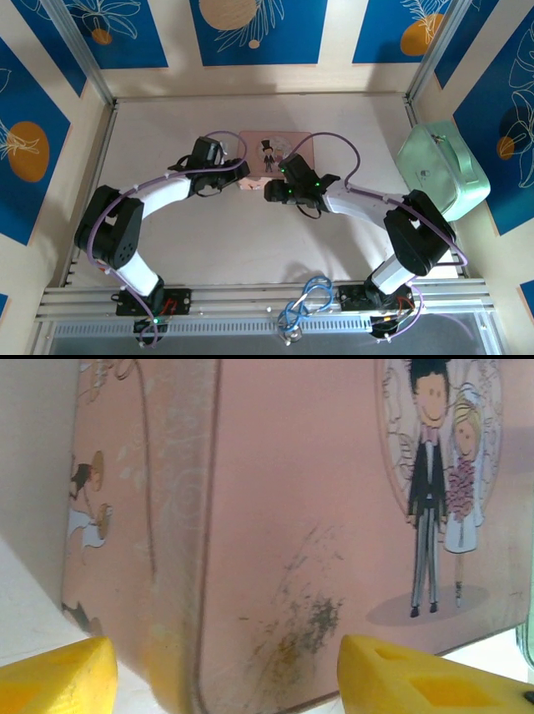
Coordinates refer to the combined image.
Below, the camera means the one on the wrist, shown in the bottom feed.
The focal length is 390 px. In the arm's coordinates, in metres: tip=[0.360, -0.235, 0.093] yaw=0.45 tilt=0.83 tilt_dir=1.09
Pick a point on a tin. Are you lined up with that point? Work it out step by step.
Tin: pixel (298, 473)
Going straight down, the gripper lands at: (225, 656)
Error right in the picture ≈ 0.011 m
Error up in the picture ≈ 0.044 m
Picture right, in the arm's axes = (cos(yaw), sin(yaw)) = (cos(0.45), sin(0.45)) = (0.900, 0.435)
Picture up, in the arm's axes = (-sin(yaw), cos(yaw)) = (-0.435, 0.900)
Move = error right * picture right + error up * picture up = 0.011 * (0.900, 0.435) + 0.044 * (-0.435, 0.900) = (-0.009, 0.044) m
Target = tip + move = (0.360, -0.235) + (-0.009, 0.044) = (0.351, -0.191) m
Distance to move = sqrt((-0.009)^2 + 0.044^2) = 0.045 m
Lined up (within 0.02 m)? 0.045 >= 0.02, so no
